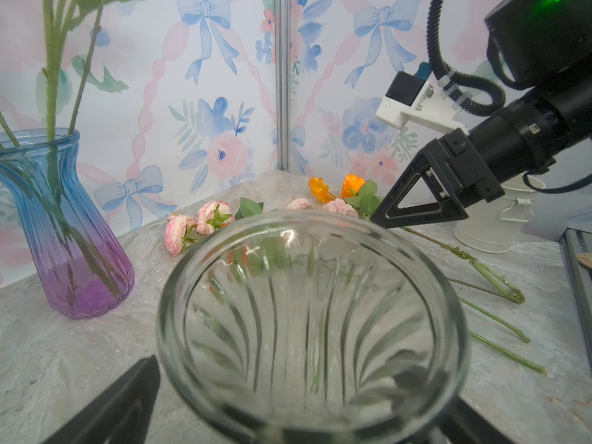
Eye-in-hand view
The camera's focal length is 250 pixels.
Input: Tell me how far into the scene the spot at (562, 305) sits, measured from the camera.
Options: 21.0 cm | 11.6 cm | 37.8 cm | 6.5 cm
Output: 37.8 cm
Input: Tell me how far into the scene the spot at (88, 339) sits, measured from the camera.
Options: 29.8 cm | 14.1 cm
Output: 29.8 cm
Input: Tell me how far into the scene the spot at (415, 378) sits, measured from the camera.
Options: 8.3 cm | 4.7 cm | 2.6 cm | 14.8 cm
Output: 8.3 cm
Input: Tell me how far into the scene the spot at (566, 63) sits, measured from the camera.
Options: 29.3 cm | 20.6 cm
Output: 20.6 cm
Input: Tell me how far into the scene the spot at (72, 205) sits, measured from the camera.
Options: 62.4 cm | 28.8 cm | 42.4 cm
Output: 28.8 cm
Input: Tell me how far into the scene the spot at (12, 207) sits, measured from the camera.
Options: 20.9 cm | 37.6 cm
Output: 37.6 cm
